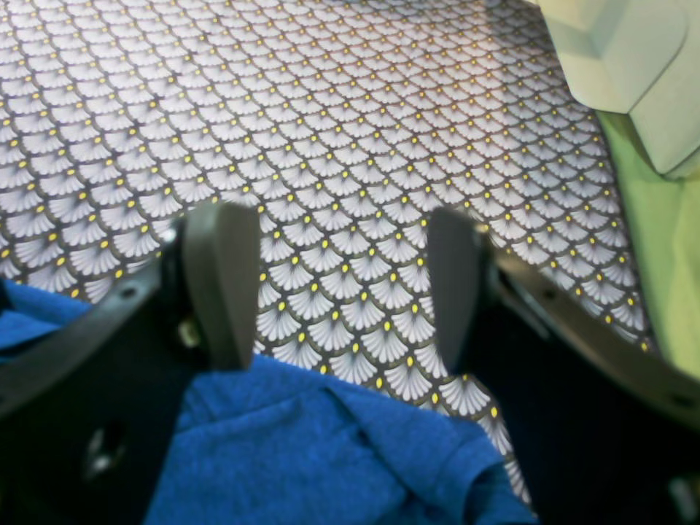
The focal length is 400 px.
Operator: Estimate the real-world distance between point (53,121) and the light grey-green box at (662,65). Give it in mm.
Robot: 602 mm
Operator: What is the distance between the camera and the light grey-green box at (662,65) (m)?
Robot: 0.429 m
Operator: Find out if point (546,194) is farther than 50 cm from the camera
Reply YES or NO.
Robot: NO
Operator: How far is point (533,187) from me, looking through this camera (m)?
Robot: 0.385 m
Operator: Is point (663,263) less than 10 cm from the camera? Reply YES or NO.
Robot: NO
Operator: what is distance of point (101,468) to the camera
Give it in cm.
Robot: 6.4 cm
